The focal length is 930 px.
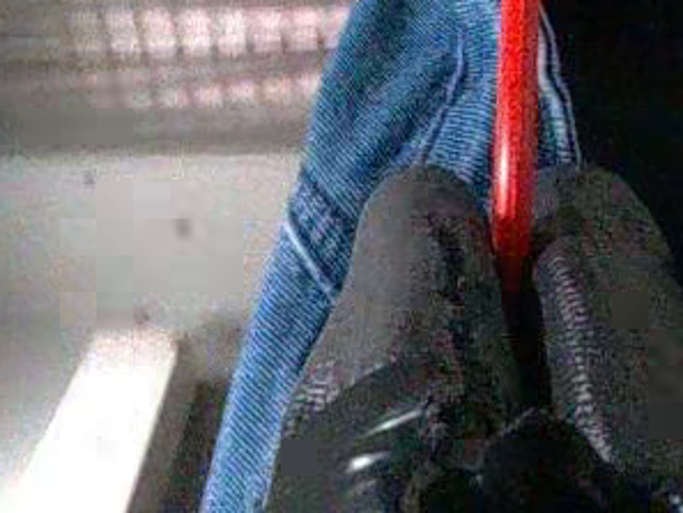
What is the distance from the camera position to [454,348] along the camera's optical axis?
65 millimetres

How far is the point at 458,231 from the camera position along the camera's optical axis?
75mm

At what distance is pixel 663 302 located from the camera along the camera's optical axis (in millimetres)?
71

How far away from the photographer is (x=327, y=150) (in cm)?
13.9

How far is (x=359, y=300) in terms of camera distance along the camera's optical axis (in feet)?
0.234

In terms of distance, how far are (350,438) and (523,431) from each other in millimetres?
11

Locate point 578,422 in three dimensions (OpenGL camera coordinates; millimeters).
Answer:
(16, -11, -63)

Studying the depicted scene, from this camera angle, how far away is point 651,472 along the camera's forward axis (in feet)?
0.193

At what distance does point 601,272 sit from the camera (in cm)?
7.2

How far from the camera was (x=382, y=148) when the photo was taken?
5.19 inches

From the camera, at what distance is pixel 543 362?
2.79 inches

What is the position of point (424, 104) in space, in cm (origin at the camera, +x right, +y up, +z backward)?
(1.2, 2.1, -12.8)

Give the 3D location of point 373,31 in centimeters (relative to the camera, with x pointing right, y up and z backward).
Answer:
(0.5, 3.3, -13.4)
